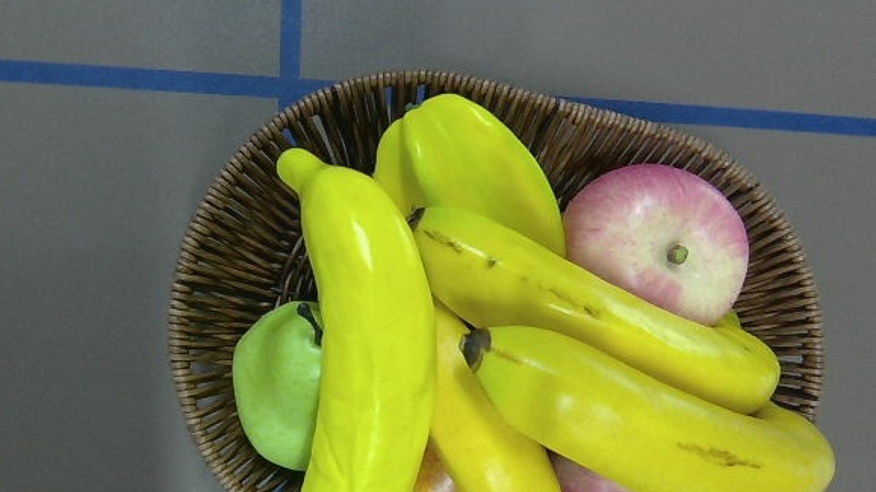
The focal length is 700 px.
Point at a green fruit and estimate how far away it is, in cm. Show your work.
Location: (274, 406)
Edge pixels: (268, 458), (281, 306)
Size in the image = √((281 − 268)² + (458 − 306)²) = 153 px
Actual size ≈ 6.7 cm
Depth = focal length × actual size / size in the image = 700 × 6.7 / 153 = 30.7 cm
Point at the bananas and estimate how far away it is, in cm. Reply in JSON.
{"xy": [363, 374], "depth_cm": 24.4}
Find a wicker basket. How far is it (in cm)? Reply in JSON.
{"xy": [212, 283], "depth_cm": 31.7}
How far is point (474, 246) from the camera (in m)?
0.257
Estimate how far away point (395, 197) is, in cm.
30.0
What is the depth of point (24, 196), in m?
0.333
